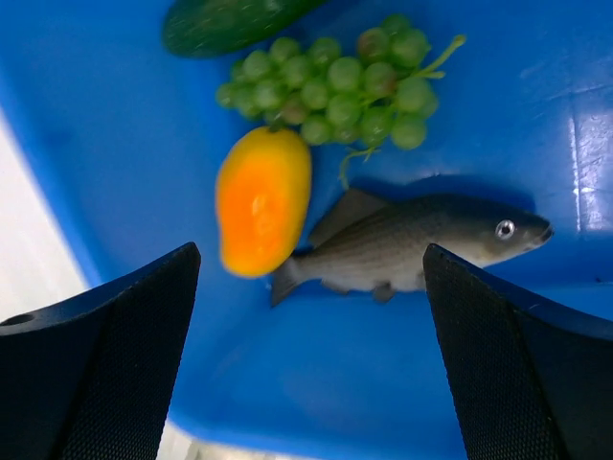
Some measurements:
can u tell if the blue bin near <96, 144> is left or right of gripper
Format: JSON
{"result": "left"}

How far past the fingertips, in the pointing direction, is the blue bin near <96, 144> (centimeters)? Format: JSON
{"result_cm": 9.5}

